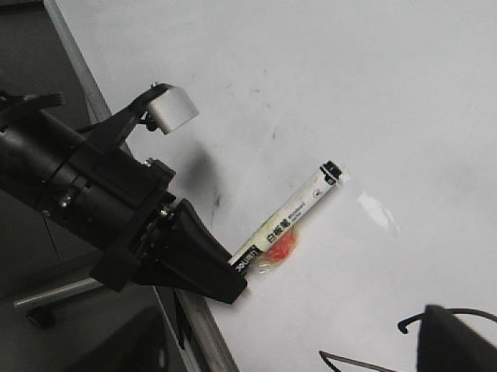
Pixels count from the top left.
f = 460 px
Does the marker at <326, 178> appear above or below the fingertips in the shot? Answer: above
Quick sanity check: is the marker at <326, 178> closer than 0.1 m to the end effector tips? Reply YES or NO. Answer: NO
